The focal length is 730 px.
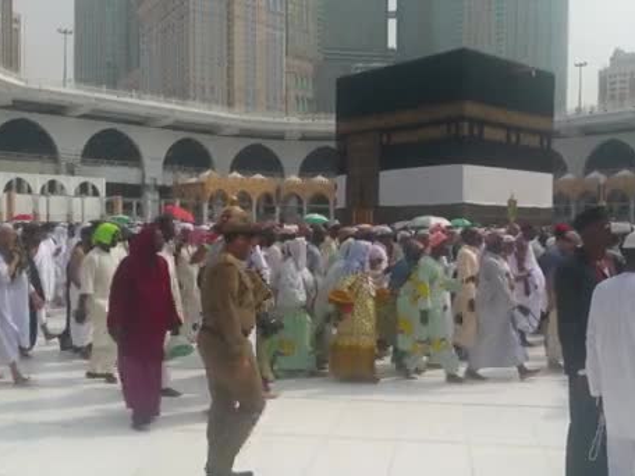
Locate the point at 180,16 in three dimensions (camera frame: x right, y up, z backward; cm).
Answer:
(-794, 1289, -4294)

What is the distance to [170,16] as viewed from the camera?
147 ft

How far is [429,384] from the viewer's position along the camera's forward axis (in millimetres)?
5277

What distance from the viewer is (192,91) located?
41.4 metres

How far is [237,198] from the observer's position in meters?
28.8

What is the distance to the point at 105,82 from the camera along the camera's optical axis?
6482 cm

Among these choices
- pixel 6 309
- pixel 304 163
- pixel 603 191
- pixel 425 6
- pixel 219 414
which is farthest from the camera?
pixel 425 6

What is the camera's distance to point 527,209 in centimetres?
2045

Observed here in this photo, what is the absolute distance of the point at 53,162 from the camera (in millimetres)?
30859

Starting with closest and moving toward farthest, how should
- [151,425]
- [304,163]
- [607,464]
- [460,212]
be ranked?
[607,464]
[151,425]
[460,212]
[304,163]

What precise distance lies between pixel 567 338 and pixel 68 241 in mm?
8027

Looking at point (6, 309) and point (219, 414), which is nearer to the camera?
point (219, 414)

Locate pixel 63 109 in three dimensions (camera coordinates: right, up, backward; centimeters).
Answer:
(-1022, 519, -3003)

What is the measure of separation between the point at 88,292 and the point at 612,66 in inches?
2401

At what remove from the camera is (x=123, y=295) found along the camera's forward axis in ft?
14.1

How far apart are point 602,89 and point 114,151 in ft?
135

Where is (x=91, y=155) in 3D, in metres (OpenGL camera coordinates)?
(-10.23, 3.75, -33.69)

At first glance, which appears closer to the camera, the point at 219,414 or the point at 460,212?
the point at 219,414

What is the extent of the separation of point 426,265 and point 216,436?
2655 millimetres

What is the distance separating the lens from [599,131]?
1257 inches

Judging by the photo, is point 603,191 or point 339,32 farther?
point 339,32

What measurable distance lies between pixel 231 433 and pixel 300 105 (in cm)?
4552

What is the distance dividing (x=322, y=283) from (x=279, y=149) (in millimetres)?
31883
